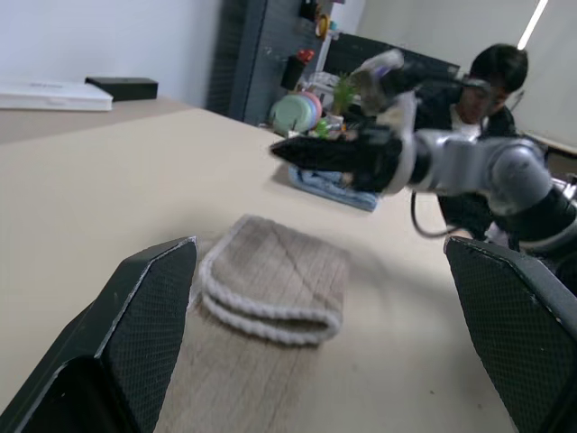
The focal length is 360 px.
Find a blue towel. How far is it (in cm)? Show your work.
Location: (323, 184)
Opposite edges: (288, 171), (377, 199)
Size in pixels = √((377 − 288)² + (199 − 171)²) = 93 px
Physical size ≈ 14.4 cm
Distance from the camera = focal length × physical size ÷ size in pixels = 360 × 14.4 ÷ 93 = 55.7 cm
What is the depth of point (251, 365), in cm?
23.2
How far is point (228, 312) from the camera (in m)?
0.260
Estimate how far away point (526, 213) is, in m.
0.334
